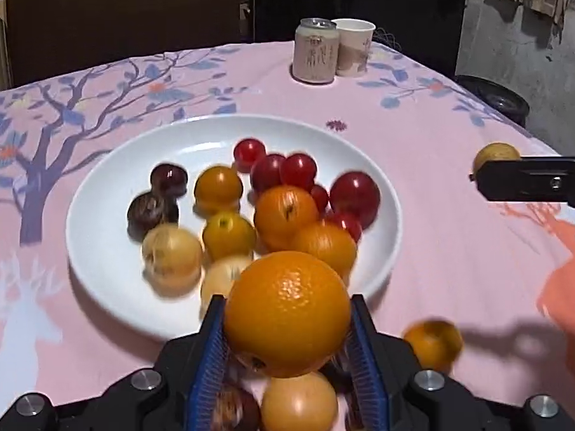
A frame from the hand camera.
Query: Measure the width of the smooth orange citrus at (286, 309) from the image. (Unit: centimeters) Digits only.
Result: 3.5
Query: Of the smooth orange citrus at (286, 309) and the paper cup at (353, 31), which has the smaller depth?
Result: smooth orange citrus
